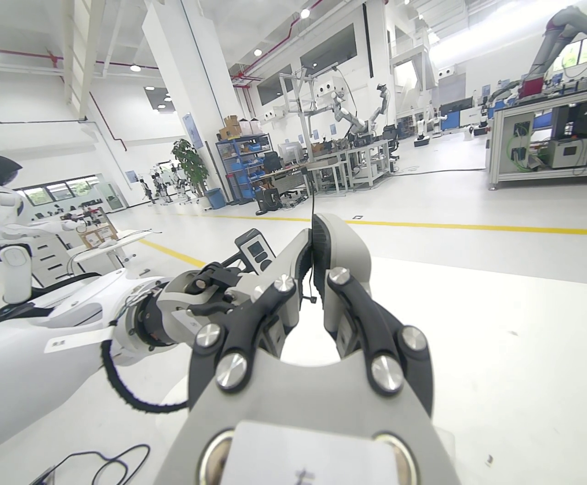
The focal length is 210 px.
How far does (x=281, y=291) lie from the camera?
0.265 feet

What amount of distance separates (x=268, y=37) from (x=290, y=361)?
24.519 ft

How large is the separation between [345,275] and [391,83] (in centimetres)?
666.6

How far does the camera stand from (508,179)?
249.7cm

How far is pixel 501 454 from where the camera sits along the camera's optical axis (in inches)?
9.15

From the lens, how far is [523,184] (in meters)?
2.50

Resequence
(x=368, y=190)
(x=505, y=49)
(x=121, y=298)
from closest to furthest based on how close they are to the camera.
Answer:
(x=121, y=298)
(x=368, y=190)
(x=505, y=49)

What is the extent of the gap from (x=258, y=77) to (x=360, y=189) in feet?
17.47

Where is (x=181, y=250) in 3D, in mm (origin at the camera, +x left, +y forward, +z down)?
(1989, 3133, 362)

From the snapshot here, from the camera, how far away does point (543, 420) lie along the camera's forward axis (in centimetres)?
24.8

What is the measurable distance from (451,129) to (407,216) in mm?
4704

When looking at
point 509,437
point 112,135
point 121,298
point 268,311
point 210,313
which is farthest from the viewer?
point 112,135

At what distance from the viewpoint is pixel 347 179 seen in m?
4.34

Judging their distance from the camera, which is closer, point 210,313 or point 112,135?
point 210,313

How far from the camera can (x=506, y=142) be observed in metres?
2.43

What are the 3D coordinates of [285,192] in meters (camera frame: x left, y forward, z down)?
(0.558, 4.553, -0.769)

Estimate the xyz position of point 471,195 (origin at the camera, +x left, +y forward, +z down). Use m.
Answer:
(-2.027, 2.585, -0.393)

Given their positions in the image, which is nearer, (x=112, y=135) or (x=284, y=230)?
(x=284, y=230)

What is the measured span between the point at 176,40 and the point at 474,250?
6.33 m

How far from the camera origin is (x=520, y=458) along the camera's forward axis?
22.6 centimetres

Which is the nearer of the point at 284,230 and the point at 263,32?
the point at 284,230

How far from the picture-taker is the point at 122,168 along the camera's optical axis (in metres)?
6.09

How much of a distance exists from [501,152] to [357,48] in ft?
15.83
